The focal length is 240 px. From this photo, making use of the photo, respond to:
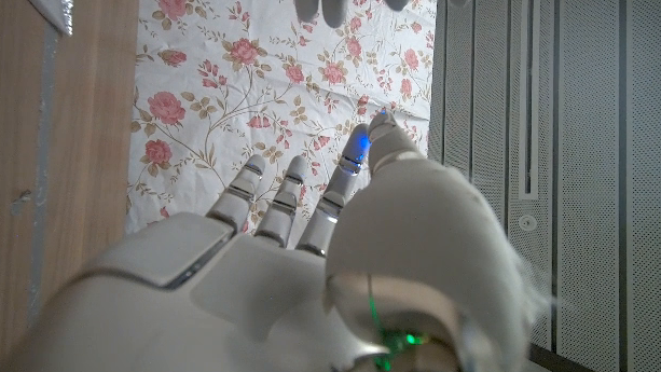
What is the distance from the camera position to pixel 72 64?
0.275 m

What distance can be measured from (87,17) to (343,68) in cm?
53.7

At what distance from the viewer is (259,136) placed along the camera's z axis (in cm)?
60.9

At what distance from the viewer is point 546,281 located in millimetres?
1085

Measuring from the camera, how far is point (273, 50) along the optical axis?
61.1 centimetres

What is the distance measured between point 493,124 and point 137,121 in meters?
1.541

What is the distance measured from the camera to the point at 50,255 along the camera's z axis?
0.247 meters

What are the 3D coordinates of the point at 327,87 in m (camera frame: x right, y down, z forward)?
(-0.009, -0.254, 0.680)

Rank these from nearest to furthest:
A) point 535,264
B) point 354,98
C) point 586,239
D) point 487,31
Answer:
point 354,98, point 586,239, point 535,264, point 487,31

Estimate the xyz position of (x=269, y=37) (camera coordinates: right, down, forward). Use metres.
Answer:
(-0.153, -0.342, 0.606)

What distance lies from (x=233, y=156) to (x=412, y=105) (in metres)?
0.600

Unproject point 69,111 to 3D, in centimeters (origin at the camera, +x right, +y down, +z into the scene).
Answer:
(-29.6, -7.8, 27.2)

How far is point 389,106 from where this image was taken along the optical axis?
78.4cm

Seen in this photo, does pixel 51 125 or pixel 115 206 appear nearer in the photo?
pixel 51 125

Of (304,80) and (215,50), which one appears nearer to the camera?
(215,50)

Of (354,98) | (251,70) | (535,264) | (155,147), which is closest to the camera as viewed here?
(155,147)

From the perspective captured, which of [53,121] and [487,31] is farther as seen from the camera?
[487,31]

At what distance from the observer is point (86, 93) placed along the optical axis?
12.11 inches

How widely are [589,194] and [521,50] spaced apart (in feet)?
2.342

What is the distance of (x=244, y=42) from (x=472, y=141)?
1.331 metres

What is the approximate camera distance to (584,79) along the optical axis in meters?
1.028

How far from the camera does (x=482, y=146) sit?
4.472ft

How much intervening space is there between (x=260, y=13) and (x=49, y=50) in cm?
45.9
